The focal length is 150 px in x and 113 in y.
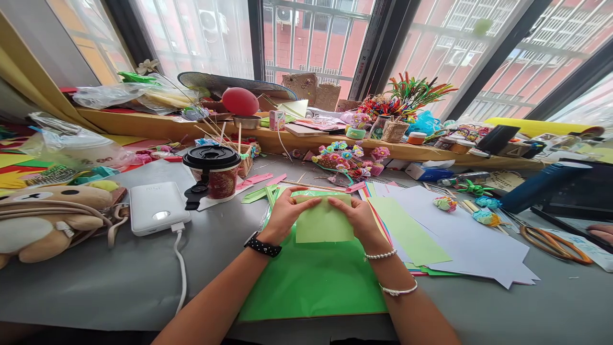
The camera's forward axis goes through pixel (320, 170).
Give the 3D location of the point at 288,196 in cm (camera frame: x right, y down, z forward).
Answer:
(-6.0, 6.5, 28.4)

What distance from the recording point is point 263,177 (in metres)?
0.46

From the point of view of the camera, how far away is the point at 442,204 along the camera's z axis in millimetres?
435

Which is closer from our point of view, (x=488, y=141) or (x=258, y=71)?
(x=488, y=141)

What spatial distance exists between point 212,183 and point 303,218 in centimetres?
19.2

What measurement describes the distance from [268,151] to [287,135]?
139 millimetres

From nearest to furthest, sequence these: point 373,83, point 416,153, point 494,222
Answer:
point 494,222 → point 416,153 → point 373,83

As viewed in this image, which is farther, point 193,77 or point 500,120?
point 500,120

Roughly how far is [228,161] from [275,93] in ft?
2.62

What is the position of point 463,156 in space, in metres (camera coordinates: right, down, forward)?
(0.584, -0.072, 0.615)

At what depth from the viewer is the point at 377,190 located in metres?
0.47

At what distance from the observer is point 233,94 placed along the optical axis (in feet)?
1.62

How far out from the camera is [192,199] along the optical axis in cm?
21.8

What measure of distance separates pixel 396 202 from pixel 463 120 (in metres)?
1.18

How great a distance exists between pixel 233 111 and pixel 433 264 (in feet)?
2.54

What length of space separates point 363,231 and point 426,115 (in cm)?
79.7

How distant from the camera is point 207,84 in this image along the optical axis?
31.14 inches

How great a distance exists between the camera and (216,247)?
0.26 metres

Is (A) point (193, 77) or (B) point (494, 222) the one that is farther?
(A) point (193, 77)

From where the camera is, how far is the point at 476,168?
724 millimetres

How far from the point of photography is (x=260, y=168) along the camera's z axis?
0.52 meters

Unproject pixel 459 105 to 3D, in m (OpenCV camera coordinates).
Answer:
(0.951, -0.583, 1.029)

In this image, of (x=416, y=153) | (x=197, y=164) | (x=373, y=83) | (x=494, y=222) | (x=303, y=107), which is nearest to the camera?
(x=197, y=164)
